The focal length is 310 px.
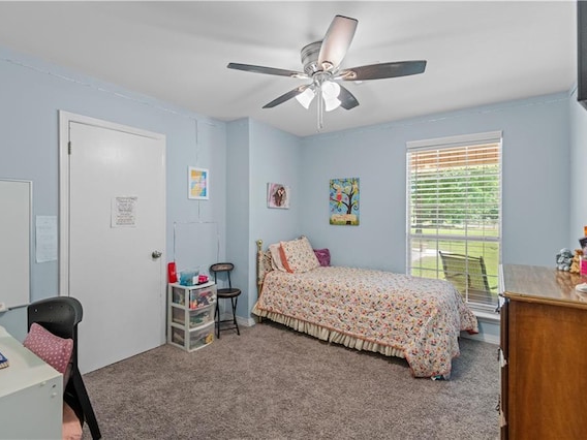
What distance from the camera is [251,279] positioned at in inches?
151

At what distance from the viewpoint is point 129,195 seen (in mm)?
2876

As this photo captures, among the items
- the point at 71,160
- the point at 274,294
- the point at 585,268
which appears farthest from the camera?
the point at 274,294

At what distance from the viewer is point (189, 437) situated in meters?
1.89

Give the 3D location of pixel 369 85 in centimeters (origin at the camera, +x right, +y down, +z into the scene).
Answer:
(67, -120, 283)

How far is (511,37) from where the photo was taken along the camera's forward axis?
2124 millimetres

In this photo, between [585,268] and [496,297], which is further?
[496,297]

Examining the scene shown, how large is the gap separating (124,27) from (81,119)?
40.1 inches

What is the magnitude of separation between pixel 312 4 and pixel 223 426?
258 centimetres

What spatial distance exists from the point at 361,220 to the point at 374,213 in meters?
0.21

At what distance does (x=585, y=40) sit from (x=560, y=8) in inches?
43.2

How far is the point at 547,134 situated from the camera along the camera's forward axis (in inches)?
124

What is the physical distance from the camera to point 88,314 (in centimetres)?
260

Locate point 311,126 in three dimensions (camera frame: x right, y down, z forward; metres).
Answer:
(0.23, -1.24, 4.16)

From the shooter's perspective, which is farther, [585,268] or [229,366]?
[229,366]

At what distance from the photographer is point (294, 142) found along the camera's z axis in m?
4.59

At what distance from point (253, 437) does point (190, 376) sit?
0.92m

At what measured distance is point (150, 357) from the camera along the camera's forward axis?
291cm

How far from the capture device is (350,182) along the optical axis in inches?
169

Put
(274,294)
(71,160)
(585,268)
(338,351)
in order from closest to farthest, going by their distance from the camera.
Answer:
(585,268)
(71,160)
(338,351)
(274,294)

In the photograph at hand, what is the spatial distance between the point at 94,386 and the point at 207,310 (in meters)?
1.16

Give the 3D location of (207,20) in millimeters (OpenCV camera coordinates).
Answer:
(-519, -1198, 1860)

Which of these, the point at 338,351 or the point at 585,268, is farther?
the point at 338,351
